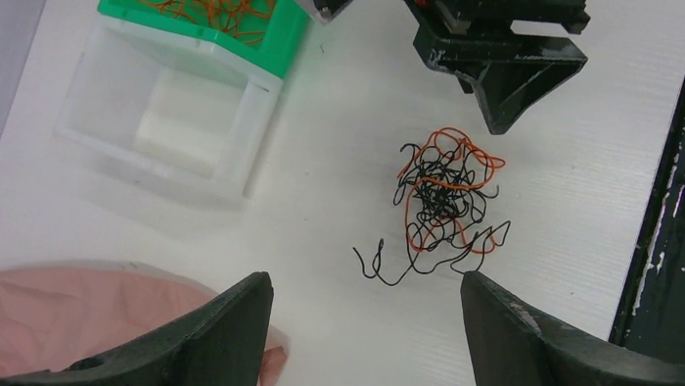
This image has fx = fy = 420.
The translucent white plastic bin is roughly 122 mm across.
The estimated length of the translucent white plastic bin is 185 mm.
